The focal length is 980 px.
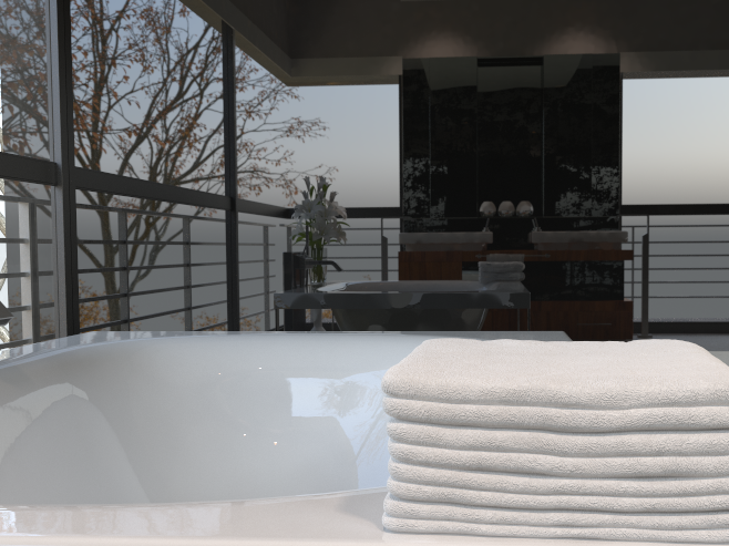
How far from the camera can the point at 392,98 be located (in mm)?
3861

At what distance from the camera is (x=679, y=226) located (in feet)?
12.2

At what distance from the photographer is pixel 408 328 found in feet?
12.7

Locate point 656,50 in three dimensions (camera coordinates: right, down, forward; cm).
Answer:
(111, -85, 373)

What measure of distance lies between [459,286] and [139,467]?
1832 mm

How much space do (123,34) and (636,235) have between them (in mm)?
2170

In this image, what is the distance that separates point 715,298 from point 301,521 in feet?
10.6

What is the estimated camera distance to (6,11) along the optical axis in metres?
7.44

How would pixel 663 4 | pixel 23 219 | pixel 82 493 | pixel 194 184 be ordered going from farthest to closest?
pixel 23 219 > pixel 194 184 > pixel 663 4 > pixel 82 493

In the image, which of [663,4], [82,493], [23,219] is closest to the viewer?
[82,493]

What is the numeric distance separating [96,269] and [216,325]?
0.54 meters

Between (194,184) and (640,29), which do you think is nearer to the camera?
(640,29)

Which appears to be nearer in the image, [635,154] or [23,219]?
[635,154]

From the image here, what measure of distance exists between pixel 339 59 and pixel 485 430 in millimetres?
3270

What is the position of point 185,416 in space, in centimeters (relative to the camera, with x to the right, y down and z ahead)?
(-45, 36, 247)

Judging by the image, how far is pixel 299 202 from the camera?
3.92m

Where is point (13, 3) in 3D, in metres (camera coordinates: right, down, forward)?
(-2.59, -1.99, 7.49)

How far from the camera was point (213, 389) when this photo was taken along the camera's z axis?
2515mm

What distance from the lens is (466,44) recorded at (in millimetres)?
3818

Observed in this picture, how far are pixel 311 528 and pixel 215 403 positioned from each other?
1.75 m

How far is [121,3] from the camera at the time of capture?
3.99 metres

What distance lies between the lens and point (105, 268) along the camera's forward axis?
4.03 m

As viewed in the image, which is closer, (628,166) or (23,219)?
(628,166)
